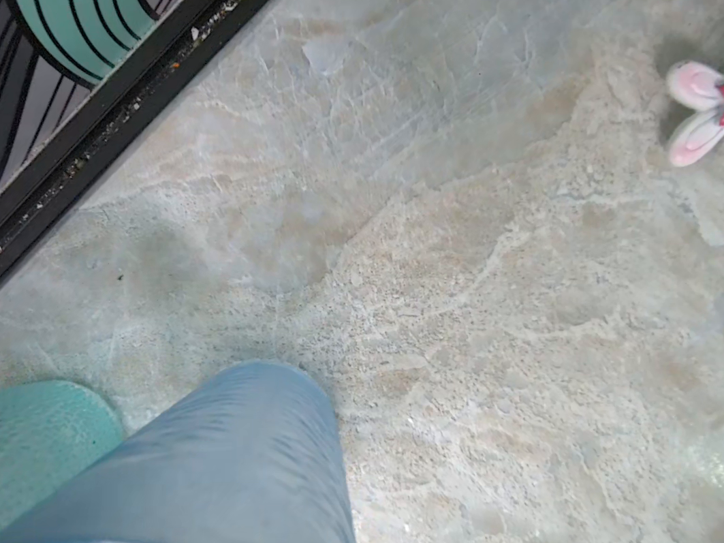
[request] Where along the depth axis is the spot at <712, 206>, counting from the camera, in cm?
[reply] 20.3 centimeters
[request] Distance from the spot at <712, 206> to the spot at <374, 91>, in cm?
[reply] 15.1 centimeters
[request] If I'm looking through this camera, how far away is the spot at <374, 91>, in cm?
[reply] 19.5 centimeters
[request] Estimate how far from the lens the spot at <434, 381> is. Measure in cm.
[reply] 20.2 centimeters
